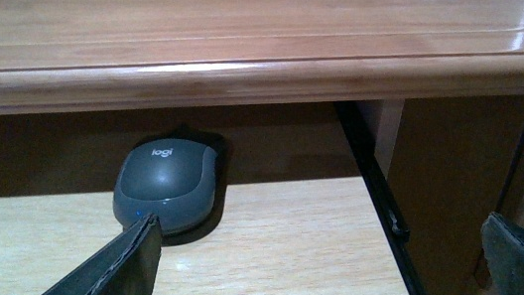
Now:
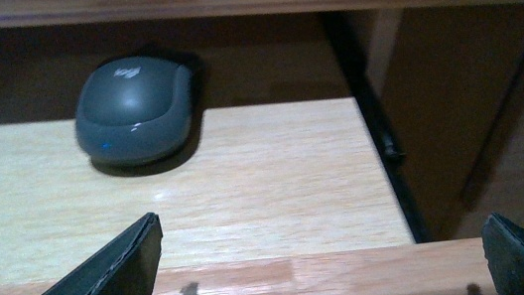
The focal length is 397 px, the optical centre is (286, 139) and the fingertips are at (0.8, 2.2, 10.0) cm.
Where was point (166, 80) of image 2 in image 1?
[195, 159]
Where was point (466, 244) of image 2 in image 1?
out of view
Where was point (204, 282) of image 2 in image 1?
out of view
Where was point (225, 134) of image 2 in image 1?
[245, 209]
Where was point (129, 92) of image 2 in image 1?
[162, 170]
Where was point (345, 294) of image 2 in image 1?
out of view
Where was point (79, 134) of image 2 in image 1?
[116, 206]
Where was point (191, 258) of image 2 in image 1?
out of view
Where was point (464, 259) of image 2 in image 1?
out of view
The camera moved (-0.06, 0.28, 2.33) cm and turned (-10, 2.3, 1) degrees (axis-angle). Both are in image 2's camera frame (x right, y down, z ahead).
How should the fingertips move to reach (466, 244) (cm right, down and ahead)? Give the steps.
Same point in image 1: out of view, so can't triangulate
Depth ≈ 13.8 cm
Right of the camera = (x − centre x) × depth ÷ focal length = (466 − 286) × 13.8 ÷ 397 = 6.3 cm
Down from the camera = (y − centre y) × depth ÷ focal length = (244 − 139) × 13.8 ÷ 397 = 3.6 cm
Offset = (right, down, depth) − fingertips = (6.3, 3.6, 13.8) − (0.8, 2.2, 10.0) = (5.5, 1.4, 3.8) cm
Between the fingers? no
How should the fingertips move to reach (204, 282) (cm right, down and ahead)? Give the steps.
Same point in image 1: out of view, so can't triangulate
Depth ≈ 12.9 cm
Right of the camera = (x − centre x) × depth ÷ focal length = (204 − 286) × 12.9 ÷ 397 = -2.7 cm
Down from the camera = (y − centre y) × depth ÷ focal length = (282 − 139) × 12.9 ÷ 397 = 4.6 cm
Offset = (right, down, depth) − fingertips = (-2.7, 4.6, 12.9) − (0.8, 2.2, 10.0) = (-3.5, 2.4, 2.9) cm
Between the fingers? no
